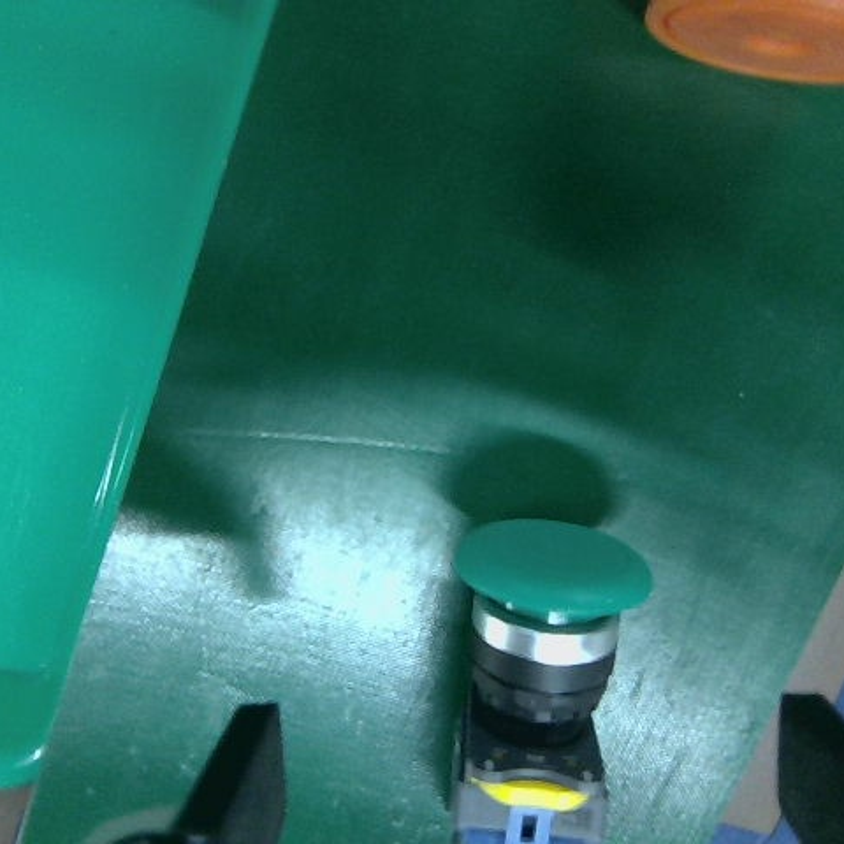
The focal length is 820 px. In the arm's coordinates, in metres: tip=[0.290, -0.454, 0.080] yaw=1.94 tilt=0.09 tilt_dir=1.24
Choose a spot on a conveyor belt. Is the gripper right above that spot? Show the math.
Conveyor belt: pixel (424, 264)
Where the gripper would land: (524, 716)
Gap right in the picture ≈ -0.018 m
Gap up in the picture ≈ 0.087 m
Picture right, in the arm's axes = (cos(yaw), sin(yaw)) = (cos(1.94), sin(1.94)) = (-0.361, 0.933)
Picture up, in the arm's axes = (-sin(yaw), cos(yaw)) = (-0.933, -0.361)
Move = gap right · picture right + gap up · picture up = -0.018 · (-0.361, 0.933) + 0.087 · (-0.933, -0.361) = (-0.075, -0.048) m
Goal = tip + move = (0.290, -0.454) + (-0.075, -0.048) = (0.215, -0.502) m
Length of the move = √((-0.075)² + (-0.048)²) = 0.089 m
Lined up (within 0.02 m)? 0.089 ≥ 0.02, so no
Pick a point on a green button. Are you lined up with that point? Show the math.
Green button: pixel (552, 572)
Where the gripper would land: (524, 716)
Gap right in the picture ≈ 0.006 m
Gap up in the picture ≈ 0.029 m
Picture right, in the arm's axes = (cos(yaw), sin(yaw)) = (cos(1.94), sin(1.94)) = (-0.361, 0.933)
Picture up, in the arm's axes = (-sin(yaw), cos(yaw)) = (-0.933, -0.361)
Move = gap right · picture right + gap up · picture up = 0.006 · (-0.361, 0.933) + 0.029 · (-0.933, -0.361) = (-0.029, -0.005) m
Goal = tip + move = (0.290, -0.454) + (-0.029, -0.005) = (0.261, -0.459) m
Length of the move = √((-0.029)² + (-0.005)²) = 0.029 m
Lined up (within 0.02 m)? 0.029 ≥ 0.02, so no
